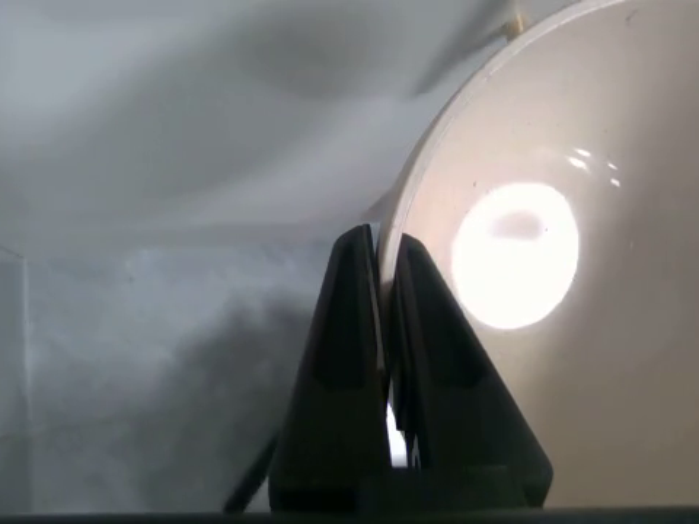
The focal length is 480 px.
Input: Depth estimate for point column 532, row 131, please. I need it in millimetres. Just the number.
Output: 155
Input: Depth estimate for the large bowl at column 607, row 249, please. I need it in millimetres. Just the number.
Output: 177
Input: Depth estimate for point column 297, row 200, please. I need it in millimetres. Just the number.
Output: 468
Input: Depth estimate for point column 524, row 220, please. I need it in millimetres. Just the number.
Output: 174
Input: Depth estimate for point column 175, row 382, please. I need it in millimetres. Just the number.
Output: 695
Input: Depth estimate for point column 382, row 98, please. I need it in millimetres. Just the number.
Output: 276
